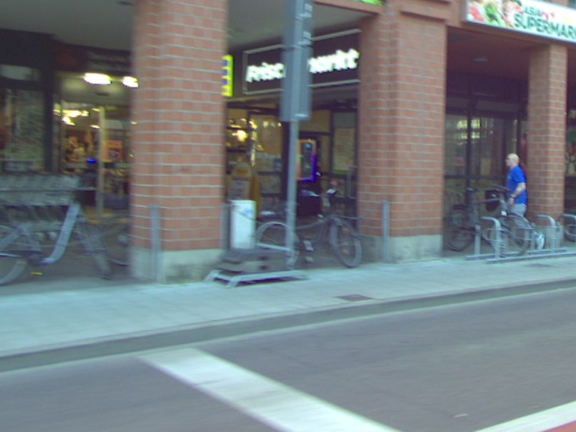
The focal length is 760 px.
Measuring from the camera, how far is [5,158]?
14005mm

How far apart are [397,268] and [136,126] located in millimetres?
3946

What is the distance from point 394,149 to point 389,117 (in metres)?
0.48

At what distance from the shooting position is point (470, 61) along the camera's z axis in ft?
53.0

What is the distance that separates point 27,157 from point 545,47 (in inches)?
382

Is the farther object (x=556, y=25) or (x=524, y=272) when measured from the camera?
(x=556, y=25)

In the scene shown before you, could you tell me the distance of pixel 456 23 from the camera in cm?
1202

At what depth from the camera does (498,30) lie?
12.6m

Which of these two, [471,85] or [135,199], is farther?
[471,85]

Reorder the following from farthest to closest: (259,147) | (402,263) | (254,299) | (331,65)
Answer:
(259,147), (331,65), (402,263), (254,299)

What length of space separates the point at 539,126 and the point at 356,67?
412 cm

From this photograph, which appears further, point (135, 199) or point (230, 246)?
point (230, 246)

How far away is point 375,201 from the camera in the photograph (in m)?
11.4

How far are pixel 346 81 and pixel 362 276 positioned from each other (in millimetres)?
3596

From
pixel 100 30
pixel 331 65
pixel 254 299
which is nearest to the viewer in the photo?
pixel 254 299

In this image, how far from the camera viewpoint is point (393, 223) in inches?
443

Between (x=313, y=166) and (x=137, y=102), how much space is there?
29.7 ft

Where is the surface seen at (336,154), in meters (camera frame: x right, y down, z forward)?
(1.07, -1.27, 16.04)

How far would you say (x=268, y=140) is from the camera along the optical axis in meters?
17.7

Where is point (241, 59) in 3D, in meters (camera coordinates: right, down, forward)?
(-0.88, -2.96, 14.83)

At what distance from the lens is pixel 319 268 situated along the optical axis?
1049 cm

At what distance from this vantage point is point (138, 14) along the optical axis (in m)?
9.45

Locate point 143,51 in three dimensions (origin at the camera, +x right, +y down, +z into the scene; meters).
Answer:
(-1.74, -1.95, 9.38)
